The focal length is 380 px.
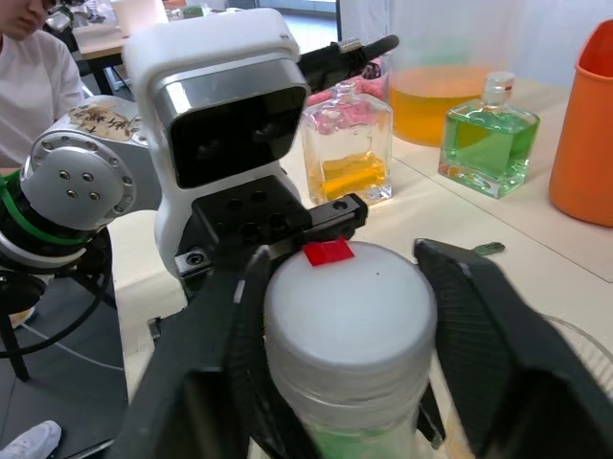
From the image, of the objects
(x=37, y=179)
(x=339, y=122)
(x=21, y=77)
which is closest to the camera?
(x=37, y=179)

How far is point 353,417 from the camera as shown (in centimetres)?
8.1

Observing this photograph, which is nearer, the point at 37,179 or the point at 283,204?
the point at 283,204

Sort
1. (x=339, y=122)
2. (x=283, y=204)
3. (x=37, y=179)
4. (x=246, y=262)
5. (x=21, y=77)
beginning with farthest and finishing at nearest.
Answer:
(x=21, y=77), (x=339, y=122), (x=37, y=179), (x=283, y=204), (x=246, y=262)

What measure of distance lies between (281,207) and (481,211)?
1.137 feet

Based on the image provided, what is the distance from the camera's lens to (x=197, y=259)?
129mm

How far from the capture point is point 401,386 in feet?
0.26

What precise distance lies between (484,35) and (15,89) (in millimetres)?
997

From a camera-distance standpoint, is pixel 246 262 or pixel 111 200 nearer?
pixel 246 262

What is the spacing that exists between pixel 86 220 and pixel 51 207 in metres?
0.02

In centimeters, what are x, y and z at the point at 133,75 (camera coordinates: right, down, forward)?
(-4.4, -3.9, 9.6)

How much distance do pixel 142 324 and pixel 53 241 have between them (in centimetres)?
13.1

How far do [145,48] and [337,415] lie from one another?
0.329 ft

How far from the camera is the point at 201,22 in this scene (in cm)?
9.8

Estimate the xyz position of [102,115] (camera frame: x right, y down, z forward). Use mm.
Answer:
(-105, -58, 193)

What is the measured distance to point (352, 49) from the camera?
136 millimetres

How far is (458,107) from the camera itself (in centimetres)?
43.7

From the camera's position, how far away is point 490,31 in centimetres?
46.8

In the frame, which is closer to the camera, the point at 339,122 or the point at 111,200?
the point at 111,200

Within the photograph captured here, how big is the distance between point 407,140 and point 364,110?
19.7 centimetres

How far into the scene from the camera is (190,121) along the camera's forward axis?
94 millimetres

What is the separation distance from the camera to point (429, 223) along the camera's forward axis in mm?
406

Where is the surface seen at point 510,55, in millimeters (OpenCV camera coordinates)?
(276, -228, 494)
